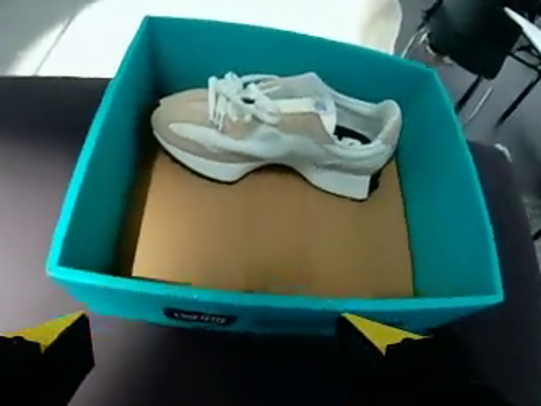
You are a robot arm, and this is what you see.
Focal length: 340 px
<question>I'm trying to figure out if point (147,57) or point (215,387) is closer to the camera. Which?</question>
<answer>point (215,387)</answer>
<question>What's the z-distance of the shoe located at (281,129) from the camera in mm?</question>
<answer>336</answer>
<question>Given point (304,163) and point (184,345), return the one closer to the camera.</question>
<answer>point (184,345)</answer>
